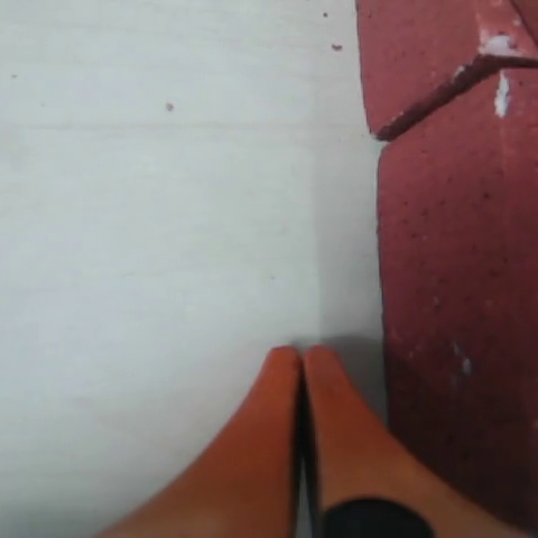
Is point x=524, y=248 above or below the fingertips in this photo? above
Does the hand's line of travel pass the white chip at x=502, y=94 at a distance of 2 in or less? no
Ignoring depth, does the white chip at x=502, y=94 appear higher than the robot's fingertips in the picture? yes
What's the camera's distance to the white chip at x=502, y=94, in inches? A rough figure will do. ~4 in
